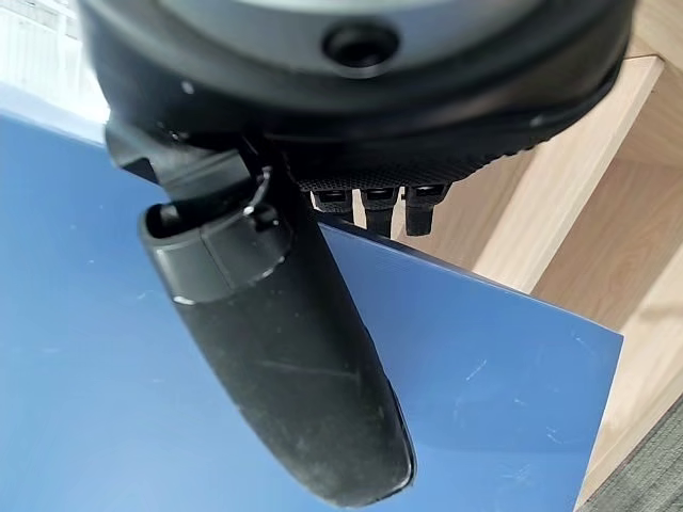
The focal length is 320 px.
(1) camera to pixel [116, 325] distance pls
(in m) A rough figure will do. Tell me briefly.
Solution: The camera is 0.11 metres from pixel [116, 325].
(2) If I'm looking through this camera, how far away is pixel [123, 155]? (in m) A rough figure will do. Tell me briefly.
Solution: That's 0.06 metres.
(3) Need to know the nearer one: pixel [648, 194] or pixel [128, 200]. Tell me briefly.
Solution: Pixel [128, 200] is in front.
